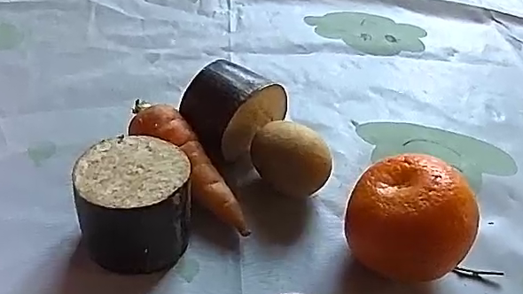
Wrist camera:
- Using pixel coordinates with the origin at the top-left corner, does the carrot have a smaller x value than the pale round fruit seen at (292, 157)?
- Yes
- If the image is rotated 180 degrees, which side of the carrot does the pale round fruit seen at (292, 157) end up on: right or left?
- Left
